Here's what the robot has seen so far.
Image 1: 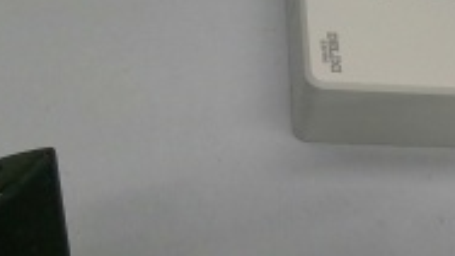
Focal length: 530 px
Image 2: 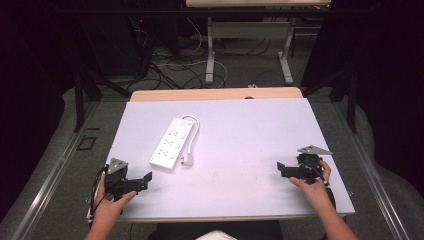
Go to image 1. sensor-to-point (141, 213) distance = 0.14 metres
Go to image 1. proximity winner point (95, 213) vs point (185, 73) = point (95, 213)
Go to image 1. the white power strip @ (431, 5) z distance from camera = 0.15 metres
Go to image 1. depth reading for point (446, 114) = 0.14 metres
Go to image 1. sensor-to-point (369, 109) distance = 0.14 metres
